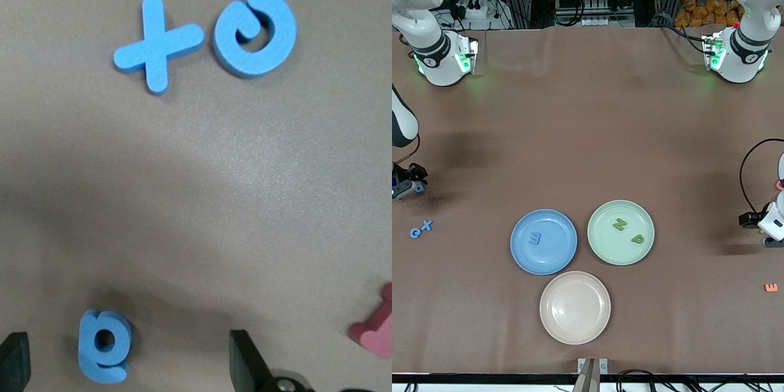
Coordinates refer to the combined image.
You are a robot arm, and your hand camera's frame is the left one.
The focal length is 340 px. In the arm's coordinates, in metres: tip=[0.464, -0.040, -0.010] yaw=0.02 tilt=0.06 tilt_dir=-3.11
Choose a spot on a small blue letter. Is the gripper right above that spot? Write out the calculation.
Small blue letter: pixel (103, 346)
Going straight down, the gripper lands at: (130, 336)
Offset right in the image ~ -0.012 m
Offset up in the image ~ -0.003 m
Image right, in the arm's axes = (cos(yaw), sin(yaw)) = (cos(0.02), sin(0.02)) = (1.000, 0.020)
Image up, in the arm's axes = (-sin(yaw), cos(yaw)) = (-0.020, 1.000)
Move = offset right * image right + offset up * image up = -0.012 * (1.000, 0.020) + (-0.003) * (-0.020, 1.000) = (-0.012, -0.003) m
Target = tip + move = (0.464, -0.040) + (-0.012, -0.003) = (0.452, -0.043) m
Distance to move = sqrt((-0.012)**2 + (-0.003)**2) = 0.012 m
Lined up (within 0.02 m)? 0.012 < 0.02, so yes
